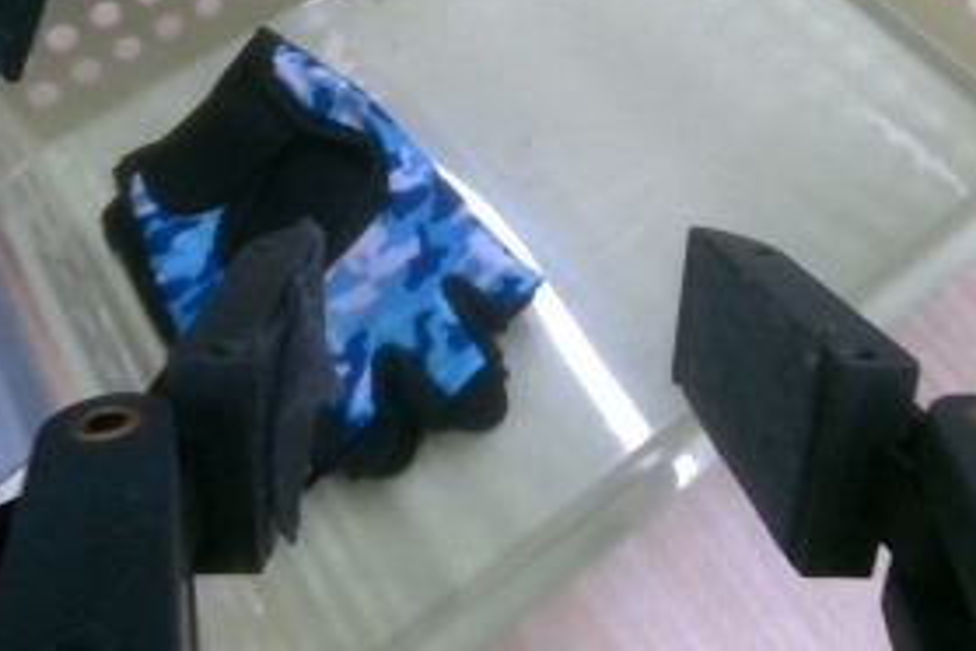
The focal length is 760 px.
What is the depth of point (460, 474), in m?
0.202
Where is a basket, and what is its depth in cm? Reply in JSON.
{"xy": [694, 15], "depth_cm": 26.0}
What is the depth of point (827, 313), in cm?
7.5
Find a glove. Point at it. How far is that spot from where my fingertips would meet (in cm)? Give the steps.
Where the fingertips would meet: pixel (492, 275), depth ~ 11.2 cm
Glove: pixel (288, 152), depth ~ 21.6 cm
Forward = object depth - fingertip depth = 21.6 - 11.2 = 10.4 cm
Right of the fingertips ~ -4.9 cm
Down from the fingertips ~ -2.9 cm
Distance = sqrt(forward**2 + right**2 + down**2) = sqrt(10.4**2 + (-4.9)**2 + (-2.9)**2) = 11.9 cm
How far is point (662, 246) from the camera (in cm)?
22.5
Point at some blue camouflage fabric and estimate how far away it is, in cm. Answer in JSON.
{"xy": [425, 243], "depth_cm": 20.3}
